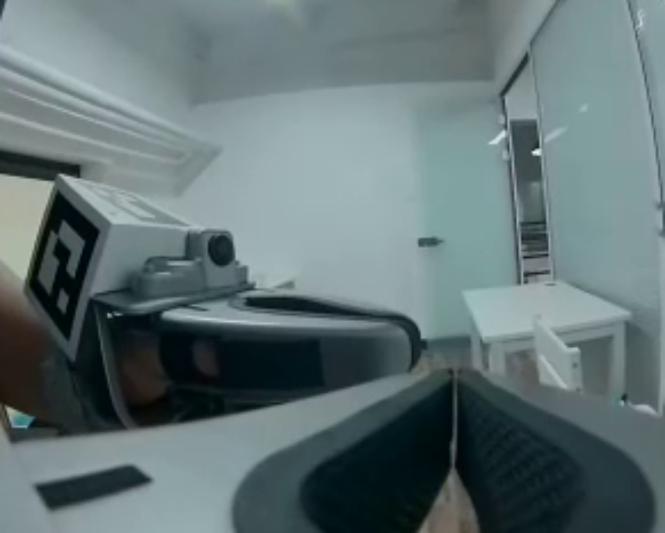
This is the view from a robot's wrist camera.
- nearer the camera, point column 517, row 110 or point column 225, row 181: point column 517, row 110
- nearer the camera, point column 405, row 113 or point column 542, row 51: point column 542, row 51
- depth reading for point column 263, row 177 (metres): 3.4
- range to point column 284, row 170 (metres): 3.3
